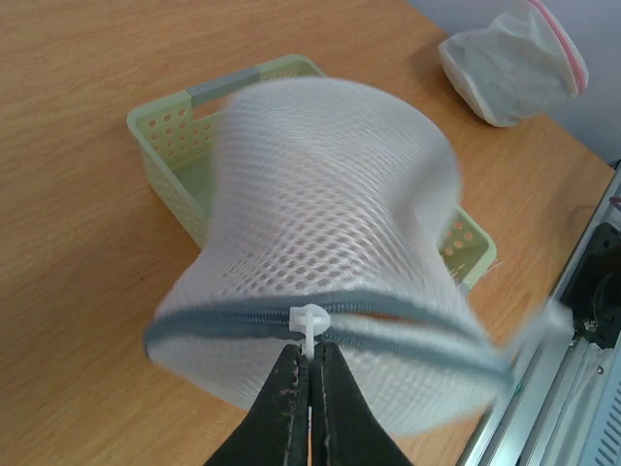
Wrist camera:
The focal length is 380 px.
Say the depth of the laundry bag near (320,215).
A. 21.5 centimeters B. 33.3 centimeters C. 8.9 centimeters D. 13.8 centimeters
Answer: D
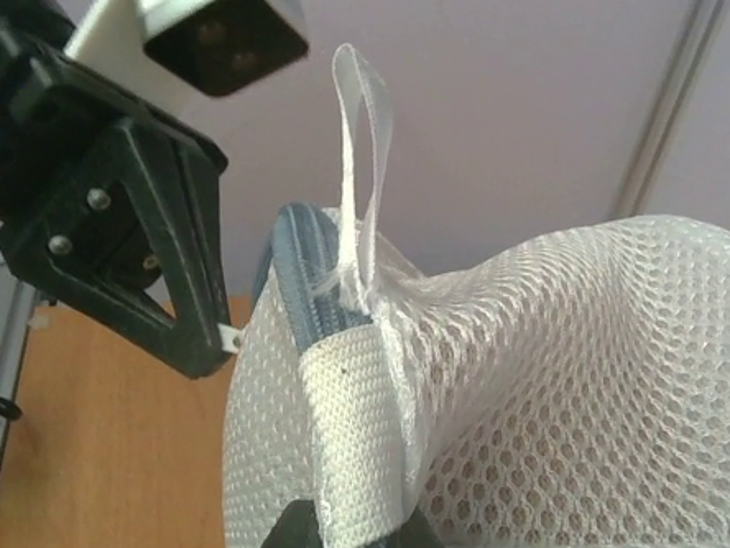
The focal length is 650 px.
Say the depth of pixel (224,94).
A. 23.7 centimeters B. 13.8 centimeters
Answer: A
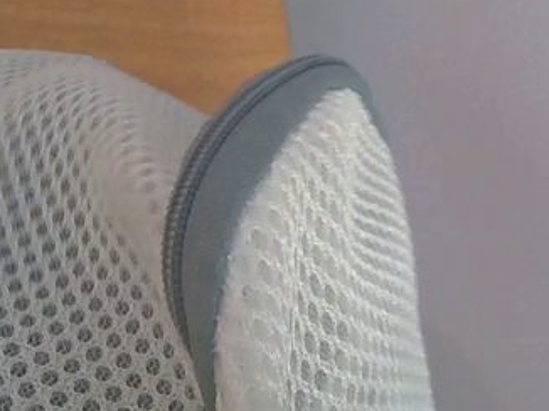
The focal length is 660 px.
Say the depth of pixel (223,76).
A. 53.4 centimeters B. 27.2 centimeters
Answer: B
